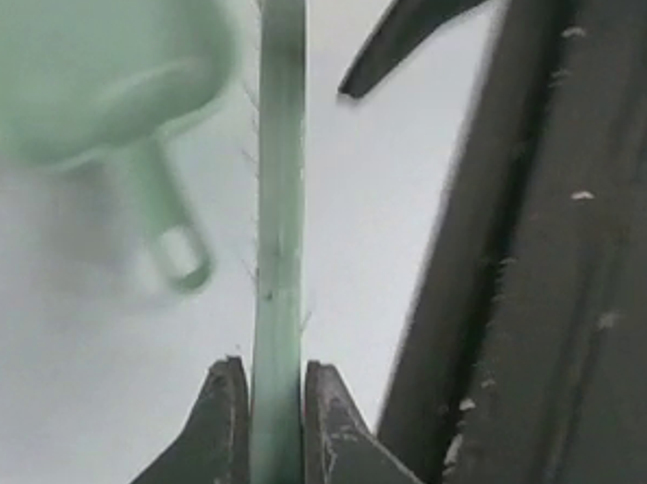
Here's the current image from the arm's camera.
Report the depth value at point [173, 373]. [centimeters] About 42.4 cm from the camera.
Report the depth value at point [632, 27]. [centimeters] About 48.3 cm from the camera.
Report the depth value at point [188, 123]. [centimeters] About 43.8 cm from the camera.
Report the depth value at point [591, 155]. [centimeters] About 47.1 cm from the camera.
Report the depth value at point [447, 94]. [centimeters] About 46.5 cm from the camera.
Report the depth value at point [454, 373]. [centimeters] About 45.2 cm from the camera.
